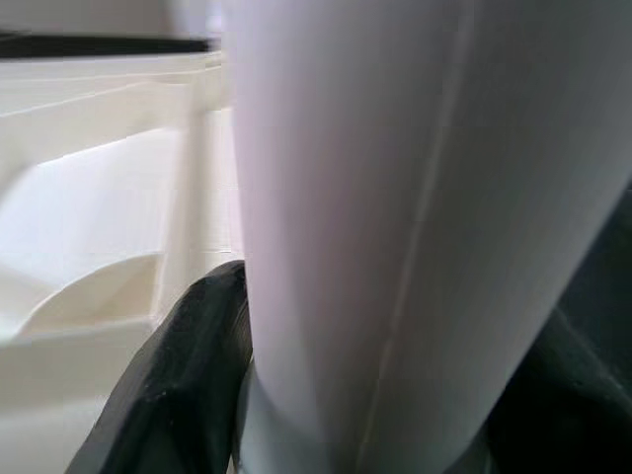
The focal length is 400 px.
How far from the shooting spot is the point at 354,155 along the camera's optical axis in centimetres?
4.8

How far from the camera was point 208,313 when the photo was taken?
6.2 centimetres

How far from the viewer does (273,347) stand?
0.06m

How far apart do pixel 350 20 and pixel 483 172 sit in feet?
0.07

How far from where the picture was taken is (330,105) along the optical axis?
0.05 meters

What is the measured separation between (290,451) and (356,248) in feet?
0.11

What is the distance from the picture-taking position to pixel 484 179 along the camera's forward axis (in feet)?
0.16

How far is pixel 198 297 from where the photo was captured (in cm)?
6.5

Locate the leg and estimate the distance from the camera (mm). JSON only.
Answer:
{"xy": [395, 197], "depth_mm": 49}

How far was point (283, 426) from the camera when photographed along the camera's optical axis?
2.38 inches

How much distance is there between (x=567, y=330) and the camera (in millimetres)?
60

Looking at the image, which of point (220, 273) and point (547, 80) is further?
point (220, 273)

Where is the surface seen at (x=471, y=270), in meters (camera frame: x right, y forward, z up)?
(0.021, 0.053, -0.005)

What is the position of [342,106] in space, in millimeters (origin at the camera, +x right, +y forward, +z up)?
(3, 46, 14)

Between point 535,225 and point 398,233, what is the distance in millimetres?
18

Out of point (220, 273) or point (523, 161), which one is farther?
point (220, 273)
